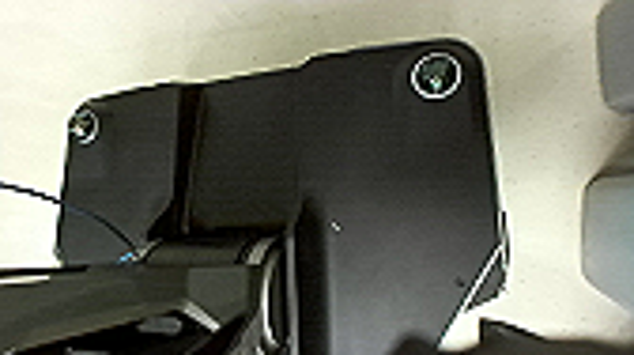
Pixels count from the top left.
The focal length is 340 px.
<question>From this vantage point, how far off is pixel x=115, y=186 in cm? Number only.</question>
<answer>52.6</answer>
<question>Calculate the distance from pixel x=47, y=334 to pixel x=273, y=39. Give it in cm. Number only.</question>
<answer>70.6</answer>
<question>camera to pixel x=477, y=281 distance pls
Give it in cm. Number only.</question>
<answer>35.9</answer>
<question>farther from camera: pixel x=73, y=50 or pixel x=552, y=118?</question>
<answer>pixel x=73, y=50</answer>
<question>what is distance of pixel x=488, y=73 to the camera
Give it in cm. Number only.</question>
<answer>62.4</answer>
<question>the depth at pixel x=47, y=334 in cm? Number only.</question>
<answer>19.6</answer>
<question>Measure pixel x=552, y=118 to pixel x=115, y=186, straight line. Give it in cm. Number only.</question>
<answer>73.4</answer>
